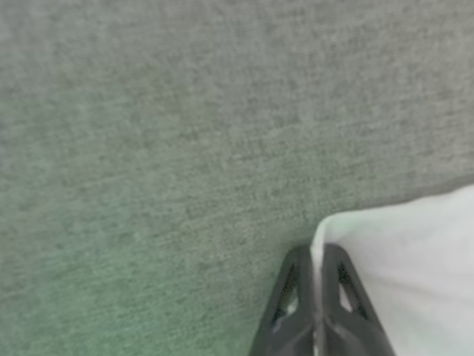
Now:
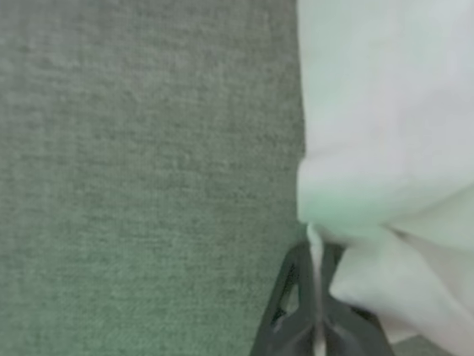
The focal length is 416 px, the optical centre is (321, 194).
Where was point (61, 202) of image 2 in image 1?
out of view
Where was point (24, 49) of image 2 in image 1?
out of view
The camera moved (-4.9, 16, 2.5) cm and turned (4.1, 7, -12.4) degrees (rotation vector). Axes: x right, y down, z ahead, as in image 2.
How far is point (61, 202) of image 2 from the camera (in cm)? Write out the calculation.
Same point in image 1: out of view, so can't triangulate
Estimated depth: about 8.5 cm
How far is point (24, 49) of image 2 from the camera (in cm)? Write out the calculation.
Same point in image 1: out of view, so can't triangulate
Estimated depth: about 7.6 cm
